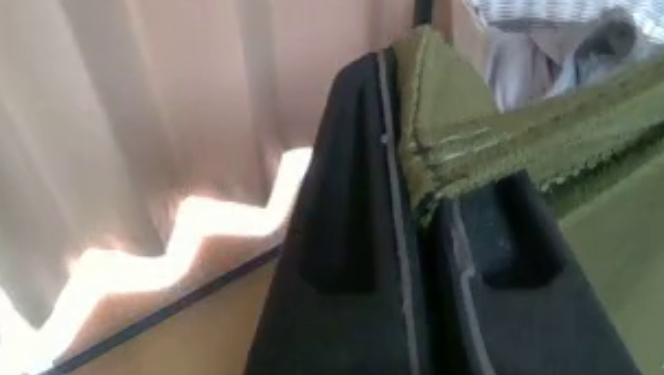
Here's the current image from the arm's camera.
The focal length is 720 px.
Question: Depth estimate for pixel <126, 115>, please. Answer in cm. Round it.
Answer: 90

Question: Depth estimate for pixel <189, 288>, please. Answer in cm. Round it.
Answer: 112

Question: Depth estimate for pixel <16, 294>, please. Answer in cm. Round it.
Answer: 99

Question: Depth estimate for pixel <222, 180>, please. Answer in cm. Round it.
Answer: 110

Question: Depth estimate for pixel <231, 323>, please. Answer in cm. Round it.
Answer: 109

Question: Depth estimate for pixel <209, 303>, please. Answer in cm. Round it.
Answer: 111

